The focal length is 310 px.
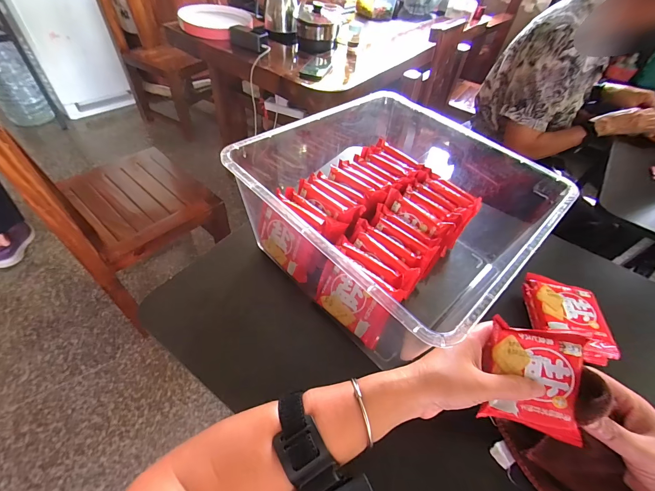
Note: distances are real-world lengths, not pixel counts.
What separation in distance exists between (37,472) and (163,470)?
1.005 meters

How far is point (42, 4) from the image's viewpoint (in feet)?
5.632

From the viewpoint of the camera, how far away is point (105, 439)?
0.896m

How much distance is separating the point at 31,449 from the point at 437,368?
47.19 inches

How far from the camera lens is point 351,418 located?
0.831ft

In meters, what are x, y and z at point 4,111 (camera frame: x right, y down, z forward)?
(-1.991, -0.828, 1.894)

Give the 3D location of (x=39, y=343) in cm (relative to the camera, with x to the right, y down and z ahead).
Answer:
(-100.0, 34.1, 106.7)

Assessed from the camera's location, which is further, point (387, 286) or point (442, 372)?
point (387, 286)

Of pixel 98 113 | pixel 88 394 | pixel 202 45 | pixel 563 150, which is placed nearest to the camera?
pixel 563 150

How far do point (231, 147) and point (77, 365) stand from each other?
3.686ft

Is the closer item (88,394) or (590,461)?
(590,461)

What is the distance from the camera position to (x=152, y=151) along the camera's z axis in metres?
1.182

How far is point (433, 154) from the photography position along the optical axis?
1383mm

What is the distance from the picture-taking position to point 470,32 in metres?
1.983

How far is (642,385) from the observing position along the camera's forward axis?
0.569 meters

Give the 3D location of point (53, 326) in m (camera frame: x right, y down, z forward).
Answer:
(-0.996, 0.294, 1.117)

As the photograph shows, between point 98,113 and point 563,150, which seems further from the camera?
point 98,113

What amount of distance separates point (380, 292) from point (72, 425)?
1.157m

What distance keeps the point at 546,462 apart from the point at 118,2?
2757 mm

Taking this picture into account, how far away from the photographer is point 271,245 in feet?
1.329

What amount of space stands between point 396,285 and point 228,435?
209 mm

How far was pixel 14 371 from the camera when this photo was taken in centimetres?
99.6

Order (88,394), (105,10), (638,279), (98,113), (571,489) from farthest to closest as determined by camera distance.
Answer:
(98,113) > (105,10) > (88,394) > (638,279) > (571,489)
